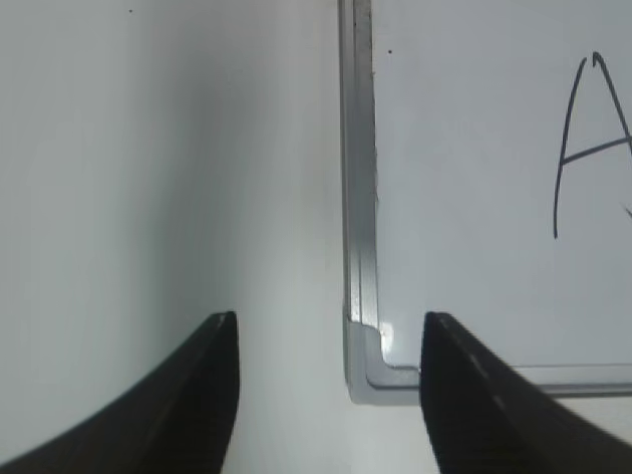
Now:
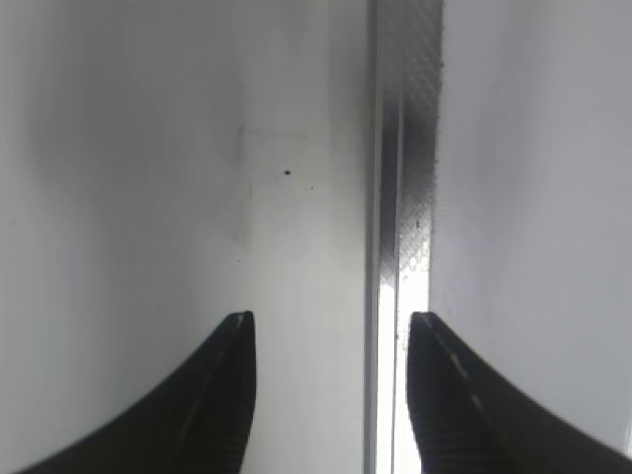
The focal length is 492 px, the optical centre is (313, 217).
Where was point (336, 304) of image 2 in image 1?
[320, 15]
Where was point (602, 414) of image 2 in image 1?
[463, 74]
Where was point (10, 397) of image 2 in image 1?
[146, 66]
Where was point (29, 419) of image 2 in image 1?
[154, 79]
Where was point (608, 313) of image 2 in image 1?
[456, 17]
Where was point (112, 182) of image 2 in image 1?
out of view
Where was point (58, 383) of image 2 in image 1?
[173, 58]
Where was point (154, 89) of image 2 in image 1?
out of view
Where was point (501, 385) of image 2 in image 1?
on the gripper
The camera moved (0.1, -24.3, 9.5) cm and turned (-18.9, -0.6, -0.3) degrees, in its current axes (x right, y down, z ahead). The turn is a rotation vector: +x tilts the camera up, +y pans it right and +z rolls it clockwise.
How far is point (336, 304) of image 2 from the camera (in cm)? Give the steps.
Same point in image 1: (320, 15)
Lens distortion: small
Corrected for the turn = (320, 15) rotated by (18.9, 0.6, 0.3) degrees = (329, -214)
Disparity in y = -214 - 304 = -518 px
Pixels from centre = -214 - 217 = -431 px
Depth = (focal length * move down - pixels from centre * move ahead) / disparity = (492 * (-24.3) - (-431) * 9.5) / (-518) = (-11955.6 - (-4094.5)) / (-518) = -7861.1 / (-518) = 15.2 cm
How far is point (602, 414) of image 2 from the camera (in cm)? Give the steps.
Same point in image 1: (463, 74)
Lens distortion: small
Corrected for the turn = (463, 74) rotated by (18.9, 0.6, 0.3) degrees = (497, -129)
Disparity in y = -129 - 414 = -543 px
Pixels from centre = -129 - 217 = -346 px
Depth = (focal length * move down - pixels from centre * move ahead) / disparity = (492 * (-24.3) - (-346) * 9.5) / (-543) = (-11955.6 - (-3287)) / (-543) = -8668.6 / (-543) = 16.0 cm
